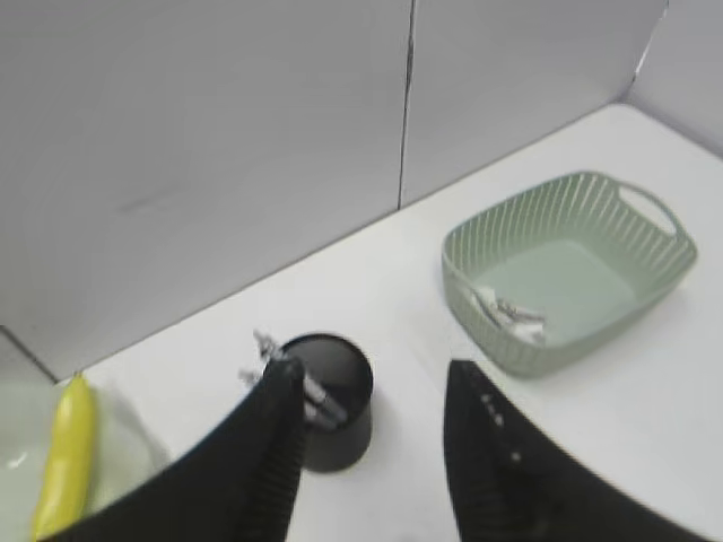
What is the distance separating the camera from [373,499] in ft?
1.477

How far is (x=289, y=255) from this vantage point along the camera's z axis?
0.587m

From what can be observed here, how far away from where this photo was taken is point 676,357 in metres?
0.522

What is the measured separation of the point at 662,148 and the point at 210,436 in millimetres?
750

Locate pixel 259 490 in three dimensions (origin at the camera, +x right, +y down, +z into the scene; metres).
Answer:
(-0.014, 0.034, 0.079)

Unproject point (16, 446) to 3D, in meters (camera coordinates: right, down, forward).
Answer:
(-0.289, 0.165, 0.470)

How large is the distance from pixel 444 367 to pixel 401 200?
204mm

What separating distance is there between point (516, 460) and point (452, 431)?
3.1 centimetres

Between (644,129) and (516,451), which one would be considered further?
(644,129)

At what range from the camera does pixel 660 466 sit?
461mm

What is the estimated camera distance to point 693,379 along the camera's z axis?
508 millimetres

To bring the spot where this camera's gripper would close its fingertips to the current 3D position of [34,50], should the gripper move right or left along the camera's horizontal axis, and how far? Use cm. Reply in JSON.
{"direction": "left", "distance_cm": 18.8}

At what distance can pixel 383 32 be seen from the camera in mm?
451

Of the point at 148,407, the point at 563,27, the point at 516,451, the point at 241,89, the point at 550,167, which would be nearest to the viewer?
the point at 516,451

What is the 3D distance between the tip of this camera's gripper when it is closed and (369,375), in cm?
29.6

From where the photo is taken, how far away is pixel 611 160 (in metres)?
0.690

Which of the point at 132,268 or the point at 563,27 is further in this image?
the point at 563,27

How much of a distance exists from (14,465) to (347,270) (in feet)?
1.121

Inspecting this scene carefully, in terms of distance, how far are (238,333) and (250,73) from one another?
10.09 inches

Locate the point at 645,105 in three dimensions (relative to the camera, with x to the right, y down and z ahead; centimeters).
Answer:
(38.4, -19.5, 75.7)

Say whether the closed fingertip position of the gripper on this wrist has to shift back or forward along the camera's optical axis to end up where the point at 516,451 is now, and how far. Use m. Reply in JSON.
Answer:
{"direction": "back", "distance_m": 0.038}

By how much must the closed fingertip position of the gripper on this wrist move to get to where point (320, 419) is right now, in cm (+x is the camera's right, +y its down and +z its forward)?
(-3.3, 8.7, 28.3)

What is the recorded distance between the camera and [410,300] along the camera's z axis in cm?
56.7

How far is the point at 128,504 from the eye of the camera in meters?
0.068

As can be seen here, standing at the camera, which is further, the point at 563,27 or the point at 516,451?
the point at 563,27

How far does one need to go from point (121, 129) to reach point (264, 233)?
0.606ft

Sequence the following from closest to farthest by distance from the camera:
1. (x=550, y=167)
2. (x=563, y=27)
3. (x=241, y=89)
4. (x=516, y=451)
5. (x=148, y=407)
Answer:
(x=516, y=451)
(x=241, y=89)
(x=148, y=407)
(x=563, y=27)
(x=550, y=167)
